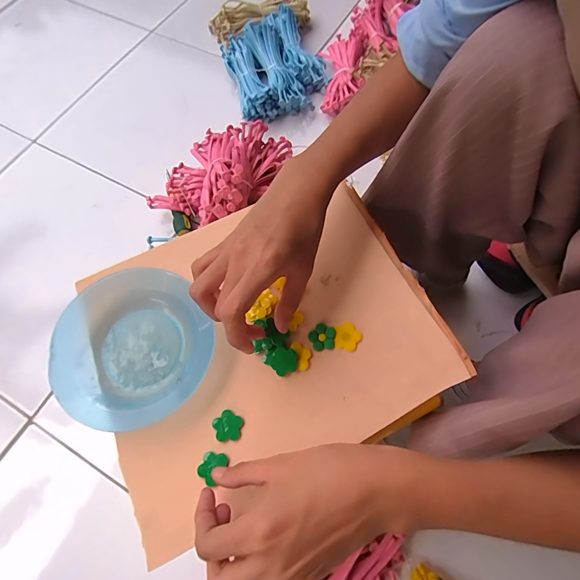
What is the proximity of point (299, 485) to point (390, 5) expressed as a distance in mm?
875

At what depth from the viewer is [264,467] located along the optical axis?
0.236 m

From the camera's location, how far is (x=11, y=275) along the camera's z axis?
663mm

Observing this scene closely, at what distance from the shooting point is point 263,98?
0.660 m

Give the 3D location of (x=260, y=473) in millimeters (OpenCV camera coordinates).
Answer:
(-20, 122, 234)

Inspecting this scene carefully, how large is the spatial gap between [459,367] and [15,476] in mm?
716

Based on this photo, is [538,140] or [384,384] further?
[384,384]

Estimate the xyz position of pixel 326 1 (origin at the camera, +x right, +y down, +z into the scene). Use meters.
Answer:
(0.116, -0.920, 1.121)

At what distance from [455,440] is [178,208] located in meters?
0.529

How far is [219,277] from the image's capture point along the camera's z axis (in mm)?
252

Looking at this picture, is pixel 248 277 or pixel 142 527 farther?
pixel 142 527

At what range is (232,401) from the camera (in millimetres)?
287

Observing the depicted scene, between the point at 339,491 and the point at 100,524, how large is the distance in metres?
0.582

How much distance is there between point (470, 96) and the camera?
0.238 meters

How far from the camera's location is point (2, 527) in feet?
1.798

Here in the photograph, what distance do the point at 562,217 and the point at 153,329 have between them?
345 mm

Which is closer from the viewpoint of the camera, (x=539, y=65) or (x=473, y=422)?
(x=539, y=65)

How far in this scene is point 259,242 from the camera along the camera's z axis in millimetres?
240

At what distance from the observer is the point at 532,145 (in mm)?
231

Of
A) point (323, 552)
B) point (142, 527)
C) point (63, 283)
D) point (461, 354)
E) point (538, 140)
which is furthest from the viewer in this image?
point (63, 283)

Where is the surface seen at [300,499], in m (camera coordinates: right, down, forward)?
(0.006, 0.122, 0.205)

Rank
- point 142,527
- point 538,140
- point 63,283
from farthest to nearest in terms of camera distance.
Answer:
1. point 63,283
2. point 142,527
3. point 538,140

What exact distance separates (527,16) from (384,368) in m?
0.255
